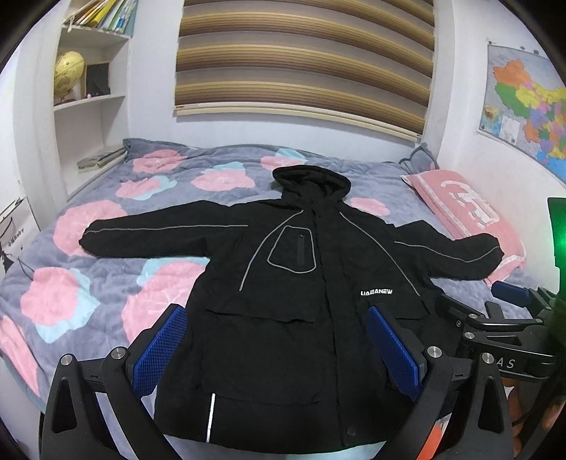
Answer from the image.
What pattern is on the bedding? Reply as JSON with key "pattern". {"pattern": "floral"}
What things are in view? A black jacket on a bed, a pink pillow, a window blind, a wall map, white shelves with a globe, and a gripper with blue pads are in view.
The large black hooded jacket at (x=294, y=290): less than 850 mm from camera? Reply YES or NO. YES.
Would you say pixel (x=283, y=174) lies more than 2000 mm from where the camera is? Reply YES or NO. NO.
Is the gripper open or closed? The gripper is open.
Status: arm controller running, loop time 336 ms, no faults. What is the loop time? The loop time is 336 ms.
